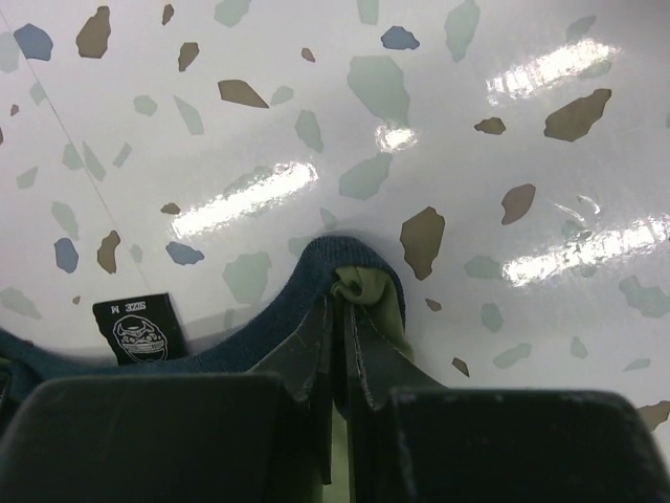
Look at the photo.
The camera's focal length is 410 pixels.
camera depth of the point at 573,367: 14.3 centimeters
camera depth of the point at 111,135: 15.2 centimeters
camera depth of the point at 599,232: 12.8 centimeters
camera depth of the point at 481,232: 13.5 centimeters
camera depth of the point at 350,364: 8.6 centimeters
camera depth of the point at 397,133: 13.1 centimeters
